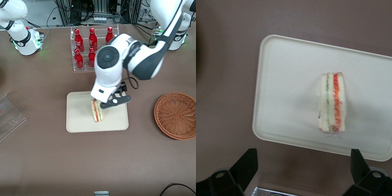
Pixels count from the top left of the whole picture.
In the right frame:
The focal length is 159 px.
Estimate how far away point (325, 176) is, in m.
0.448
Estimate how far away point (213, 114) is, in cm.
42.1
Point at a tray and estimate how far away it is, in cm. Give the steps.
Pixel: (287, 77)
Edge pixels: (323, 150), (342, 47)
Size in pixels = √((342 - 323)² + (150 - 47)²) = 105 px
Actual size ≈ 26.9 cm
Depth = focal length × actual size / size in pixels = 159 × 26.9 / 105 = 40.7 cm
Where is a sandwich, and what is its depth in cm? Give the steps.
Pixel: (331, 104)
Edge pixels: (319, 102), (346, 103)
Size in pixels = √((346 - 319)² + (103 - 102)²) = 27 px
Actual size ≈ 5.8 cm
Depth = focal length × actual size / size in pixels = 159 × 5.8 / 27 = 34.2 cm
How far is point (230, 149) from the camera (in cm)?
44.1
